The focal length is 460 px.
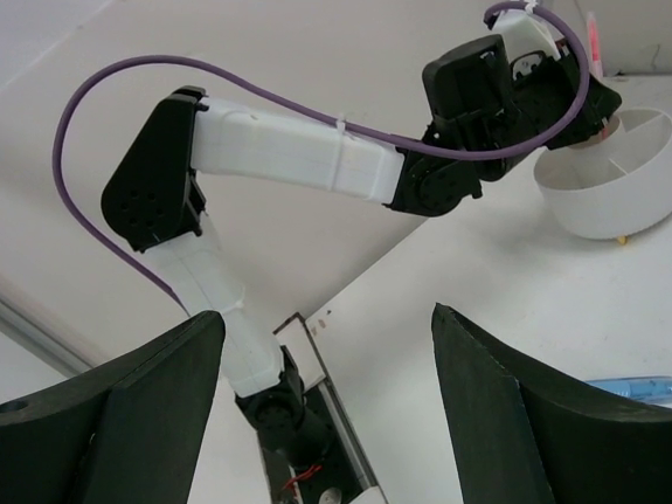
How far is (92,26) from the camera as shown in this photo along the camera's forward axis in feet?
2.025

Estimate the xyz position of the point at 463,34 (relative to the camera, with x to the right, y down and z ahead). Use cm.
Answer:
(21.4, -36.5, 77.2)

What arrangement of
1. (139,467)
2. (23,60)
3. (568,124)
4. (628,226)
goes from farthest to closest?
1. (23,60)
2. (628,226)
3. (568,124)
4. (139,467)

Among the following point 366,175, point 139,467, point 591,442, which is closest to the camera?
point 591,442

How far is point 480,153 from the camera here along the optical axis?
15.82 inches

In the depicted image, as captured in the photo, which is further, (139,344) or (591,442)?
(139,344)

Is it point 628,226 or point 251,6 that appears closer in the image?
point 628,226

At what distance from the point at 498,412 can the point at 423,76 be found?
0.369 meters

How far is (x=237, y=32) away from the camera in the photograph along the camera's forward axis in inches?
26.40

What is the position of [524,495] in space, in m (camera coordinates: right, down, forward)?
(0.031, 0.040, 0.074)

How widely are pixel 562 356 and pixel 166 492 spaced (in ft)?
1.493

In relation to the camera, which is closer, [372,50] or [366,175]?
[366,175]

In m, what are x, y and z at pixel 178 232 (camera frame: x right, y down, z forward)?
(-0.135, -0.017, 0.398)

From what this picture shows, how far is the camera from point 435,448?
1.563ft

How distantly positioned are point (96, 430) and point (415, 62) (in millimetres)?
788

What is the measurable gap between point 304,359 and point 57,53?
1.815 ft

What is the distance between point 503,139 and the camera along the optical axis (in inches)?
16.22

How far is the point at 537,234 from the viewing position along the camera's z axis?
2.041 feet

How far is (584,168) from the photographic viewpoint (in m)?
0.510

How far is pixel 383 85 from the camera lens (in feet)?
2.491

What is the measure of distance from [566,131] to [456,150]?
0.129 meters

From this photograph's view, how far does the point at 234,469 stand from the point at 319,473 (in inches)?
6.48

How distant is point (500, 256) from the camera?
635mm
